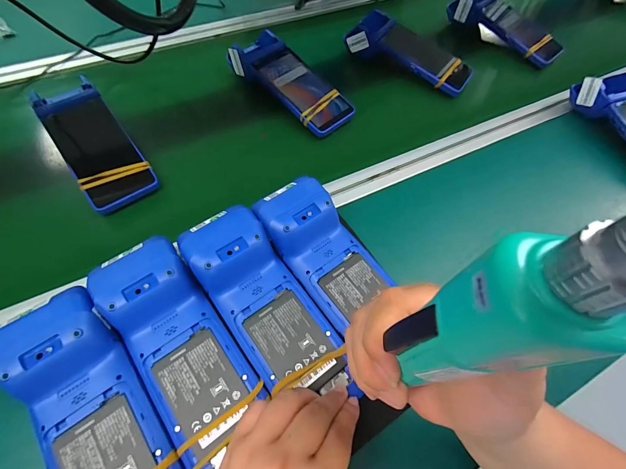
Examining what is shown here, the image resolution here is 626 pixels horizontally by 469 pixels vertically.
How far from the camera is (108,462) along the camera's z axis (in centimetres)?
24.8

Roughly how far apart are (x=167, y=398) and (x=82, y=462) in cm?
7.1

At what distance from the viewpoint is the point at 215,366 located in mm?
284

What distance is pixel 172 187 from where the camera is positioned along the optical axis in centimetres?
44.2

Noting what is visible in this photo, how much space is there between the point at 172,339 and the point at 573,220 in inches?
26.64

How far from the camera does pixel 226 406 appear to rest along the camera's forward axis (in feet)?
0.885

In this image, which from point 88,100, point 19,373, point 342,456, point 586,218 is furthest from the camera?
point 586,218

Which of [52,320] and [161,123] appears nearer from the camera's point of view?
[52,320]

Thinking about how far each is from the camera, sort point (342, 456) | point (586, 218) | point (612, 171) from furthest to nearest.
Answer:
point (586, 218)
point (612, 171)
point (342, 456)

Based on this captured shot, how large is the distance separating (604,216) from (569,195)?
0.214ft

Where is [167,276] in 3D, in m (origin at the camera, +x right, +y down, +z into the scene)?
(-0.135, 0.039, 0.294)

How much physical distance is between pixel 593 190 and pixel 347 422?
0.576 metres

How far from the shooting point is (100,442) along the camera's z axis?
25.4cm

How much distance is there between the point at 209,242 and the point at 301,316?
115 mm

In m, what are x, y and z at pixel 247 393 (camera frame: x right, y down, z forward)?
(-0.057, 0.139, 0.277)

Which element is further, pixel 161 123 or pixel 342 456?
pixel 161 123

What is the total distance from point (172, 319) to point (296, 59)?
0.436 meters

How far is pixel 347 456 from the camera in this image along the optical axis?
8.70 inches

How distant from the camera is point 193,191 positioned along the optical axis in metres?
0.453

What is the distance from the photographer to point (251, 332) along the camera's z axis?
29.9 centimetres

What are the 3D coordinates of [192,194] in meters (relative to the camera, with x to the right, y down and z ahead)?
(-0.172, -0.057, 0.454)

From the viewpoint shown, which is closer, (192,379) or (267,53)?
(192,379)

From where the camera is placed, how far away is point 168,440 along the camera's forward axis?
26.2 centimetres
